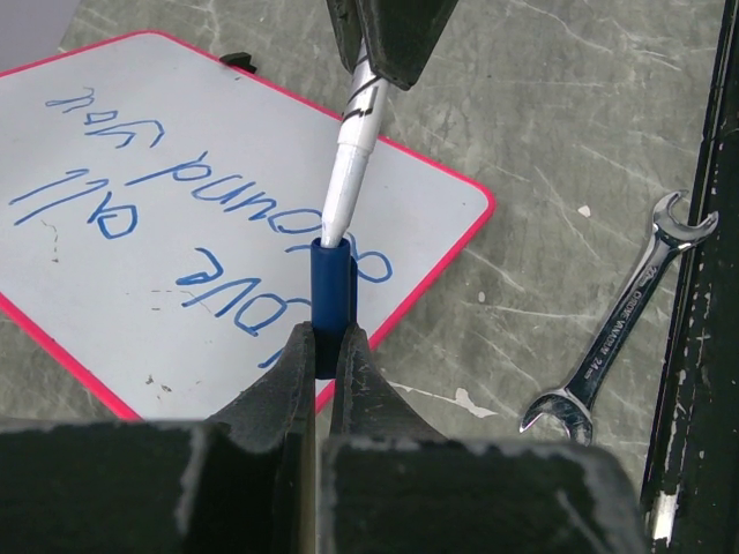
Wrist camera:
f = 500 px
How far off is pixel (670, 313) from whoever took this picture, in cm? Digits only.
36.3
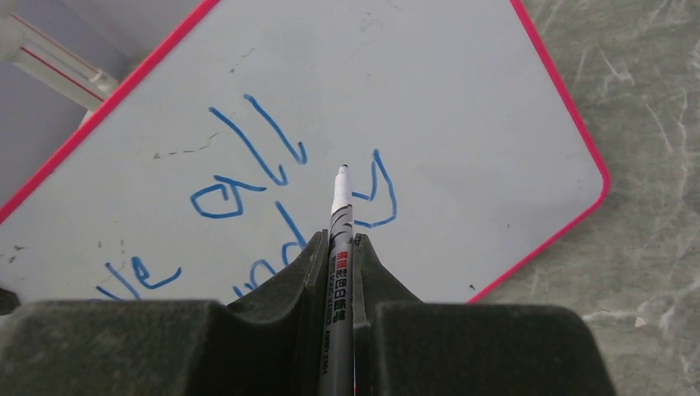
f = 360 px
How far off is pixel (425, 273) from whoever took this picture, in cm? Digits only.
29.9
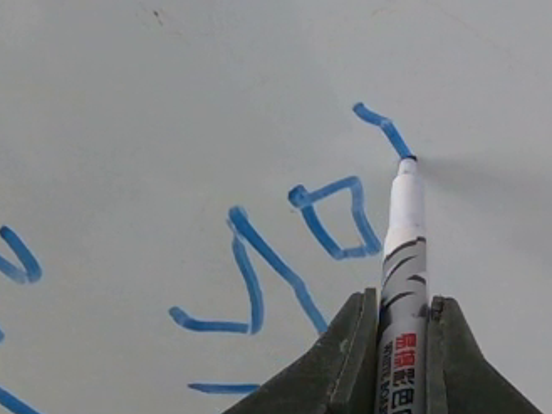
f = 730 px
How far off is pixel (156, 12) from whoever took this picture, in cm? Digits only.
16.1
